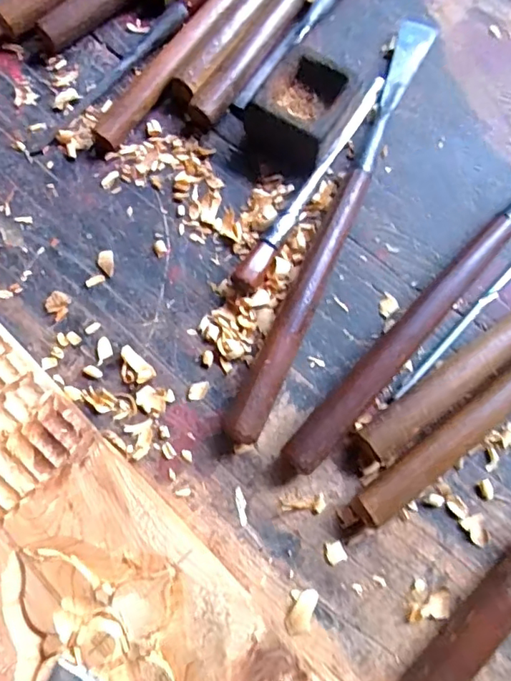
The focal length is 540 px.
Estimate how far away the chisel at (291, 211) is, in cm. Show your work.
Edges: (383, 81), (234, 284)
Actual size ≈ 13.2 cm
Size in the image = √((383 − 234)² + (284 − 81)²) = 252 px
Depth = focal length × actual size ÷ size in the image = 540 × 13.2 ÷ 252 = 28.3 cm
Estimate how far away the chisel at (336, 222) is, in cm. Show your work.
Edges: (422, 24), (234, 445)
Actual size ≈ 23.8 cm
Size in the image = √((422 − 234)² + (445 − 24)²) = 461 px
Depth = focal length × actual size ÷ size in the image = 540 × 23.8 ÷ 461 = 27.9 cm
